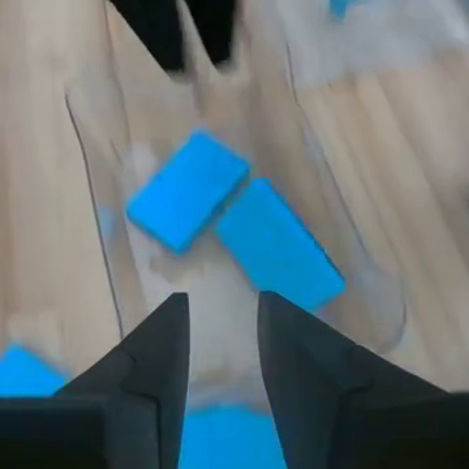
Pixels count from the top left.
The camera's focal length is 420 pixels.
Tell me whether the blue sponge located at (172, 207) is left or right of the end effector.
left
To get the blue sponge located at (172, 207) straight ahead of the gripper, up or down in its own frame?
down
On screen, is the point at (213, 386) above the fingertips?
no
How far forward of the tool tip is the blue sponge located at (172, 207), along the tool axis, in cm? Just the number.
25.4
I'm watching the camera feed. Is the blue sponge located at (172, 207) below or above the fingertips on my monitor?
above
